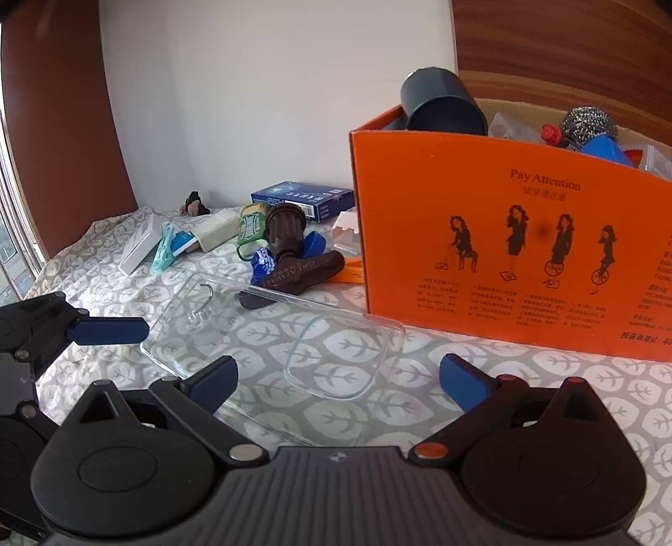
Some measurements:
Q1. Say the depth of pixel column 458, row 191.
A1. about 10.8 cm

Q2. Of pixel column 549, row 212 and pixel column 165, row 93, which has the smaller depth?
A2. pixel column 549, row 212

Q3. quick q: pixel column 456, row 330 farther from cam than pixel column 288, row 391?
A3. yep

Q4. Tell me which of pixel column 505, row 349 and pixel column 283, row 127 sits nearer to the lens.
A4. pixel column 505, row 349

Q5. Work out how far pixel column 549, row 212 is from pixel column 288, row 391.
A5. about 13.0 cm

